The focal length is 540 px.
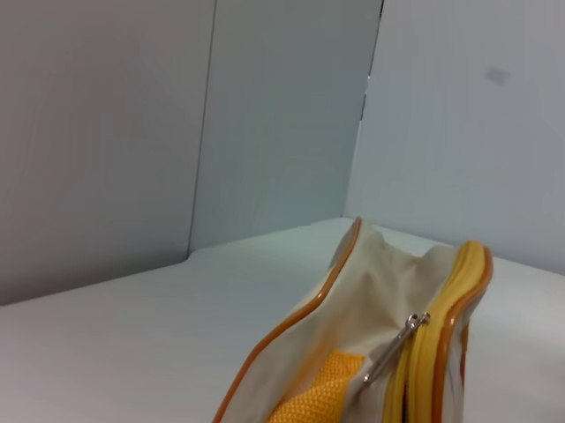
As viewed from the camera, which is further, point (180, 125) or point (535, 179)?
point (535, 179)

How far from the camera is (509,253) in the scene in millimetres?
833

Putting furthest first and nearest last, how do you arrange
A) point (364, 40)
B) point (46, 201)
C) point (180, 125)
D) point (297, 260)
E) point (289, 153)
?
point (364, 40), point (289, 153), point (297, 260), point (180, 125), point (46, 201)

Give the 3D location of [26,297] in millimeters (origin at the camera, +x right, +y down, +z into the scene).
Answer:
(-207, 69, 451)

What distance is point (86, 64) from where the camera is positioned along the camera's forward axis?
45.1cm

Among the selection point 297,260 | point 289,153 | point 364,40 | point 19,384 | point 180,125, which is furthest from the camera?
point 364,40

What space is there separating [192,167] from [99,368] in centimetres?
28.4

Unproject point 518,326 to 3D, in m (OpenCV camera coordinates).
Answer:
(0.243, 0.113, 0.545)

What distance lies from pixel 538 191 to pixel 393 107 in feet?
0.855

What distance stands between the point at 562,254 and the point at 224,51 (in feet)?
1.887

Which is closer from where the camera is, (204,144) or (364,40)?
(204,144)

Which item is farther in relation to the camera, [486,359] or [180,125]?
[180,125]

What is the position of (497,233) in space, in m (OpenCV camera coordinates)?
(0.342, 0.029, 0.840)

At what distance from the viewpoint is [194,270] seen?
559 mm

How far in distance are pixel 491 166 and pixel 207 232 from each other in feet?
1.540

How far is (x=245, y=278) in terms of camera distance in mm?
561

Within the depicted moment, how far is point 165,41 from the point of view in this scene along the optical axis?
517 mm

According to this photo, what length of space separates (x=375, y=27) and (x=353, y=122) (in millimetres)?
158

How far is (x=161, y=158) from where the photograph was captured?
0.547 metres

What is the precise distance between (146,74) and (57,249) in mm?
180

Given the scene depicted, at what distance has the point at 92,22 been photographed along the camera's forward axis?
447 millimetres

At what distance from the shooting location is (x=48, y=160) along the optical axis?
44.2 cm

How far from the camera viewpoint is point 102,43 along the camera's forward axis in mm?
460
